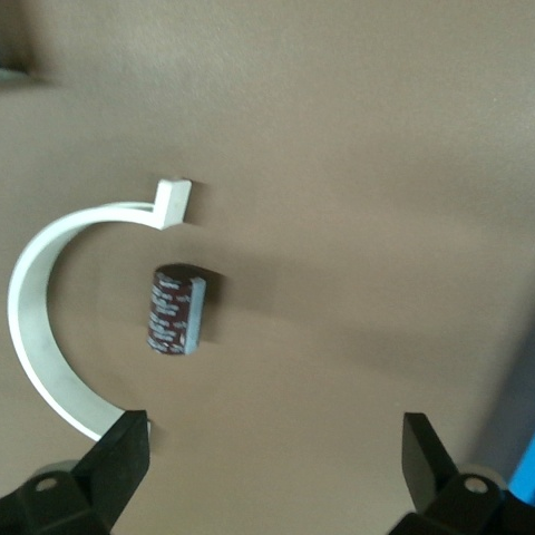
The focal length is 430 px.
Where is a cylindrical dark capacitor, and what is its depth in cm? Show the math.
Location: (178, 283)
Edge pixels: (170, 353), (182, 265)
Apparent span = √((182 - 170)² + (353 - 265)²) = 89 px
Real span ≈ 5.1 cm
Distance from the camera = focal length × real span / apparent span = 430 × 5.1 / 89 = 24.6 cm
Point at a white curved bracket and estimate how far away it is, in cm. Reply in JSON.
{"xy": [81, 407], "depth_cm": 28.6}
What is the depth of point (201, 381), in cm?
28.5
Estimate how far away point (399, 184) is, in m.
0.226
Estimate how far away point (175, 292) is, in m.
0.233
